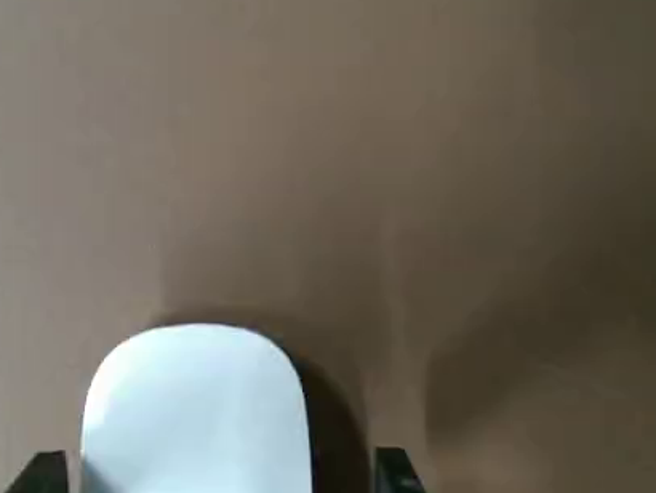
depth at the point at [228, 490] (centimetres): 14.7
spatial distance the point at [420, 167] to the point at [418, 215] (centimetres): 1.3
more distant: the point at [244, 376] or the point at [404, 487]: point at [244, 376]
